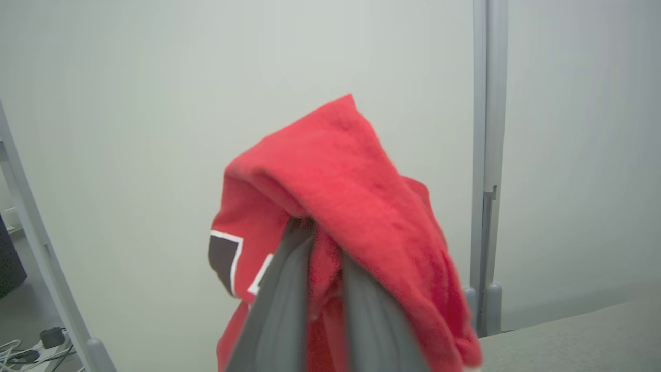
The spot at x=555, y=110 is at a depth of 53 cm.
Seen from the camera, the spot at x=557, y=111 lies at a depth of 53 cm.
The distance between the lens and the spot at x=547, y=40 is 50 cm.
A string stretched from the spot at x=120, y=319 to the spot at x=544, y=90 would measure 113 cm.
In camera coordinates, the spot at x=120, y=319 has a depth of 62 cm.
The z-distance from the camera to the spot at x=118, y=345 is 62 cm.
